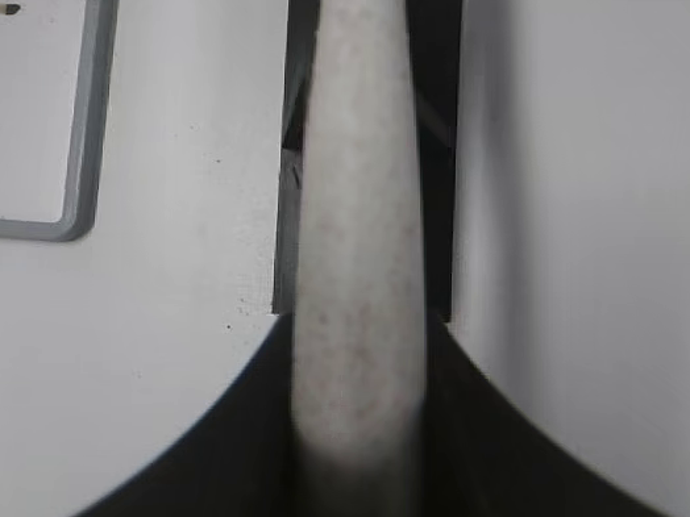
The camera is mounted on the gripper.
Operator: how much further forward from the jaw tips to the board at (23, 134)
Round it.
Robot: In the pointing direction, the distance still to close between the jaws and the board at (23, 134) is 8 inches.
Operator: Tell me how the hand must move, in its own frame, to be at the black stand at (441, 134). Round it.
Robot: The arm brings its fingertips to the black stand at (441, 134) by translating the gripper 1 inch right, 0 inches up and 6 inches forward.
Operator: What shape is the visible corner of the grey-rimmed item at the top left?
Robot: The visible corner is rounded.
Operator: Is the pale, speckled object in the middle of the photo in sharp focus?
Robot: No, it is blurry.
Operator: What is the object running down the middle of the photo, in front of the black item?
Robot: It is a long, whitish object with faint reddish-brown speckles, but exactly what it is can't be made out.
